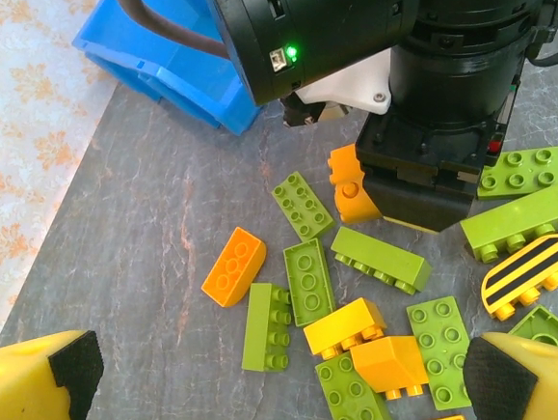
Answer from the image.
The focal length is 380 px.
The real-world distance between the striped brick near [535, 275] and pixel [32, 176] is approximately 59 cm.
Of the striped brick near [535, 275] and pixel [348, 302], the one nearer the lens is the striped brick near [535, 275].
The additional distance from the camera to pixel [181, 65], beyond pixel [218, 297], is 19 cm.
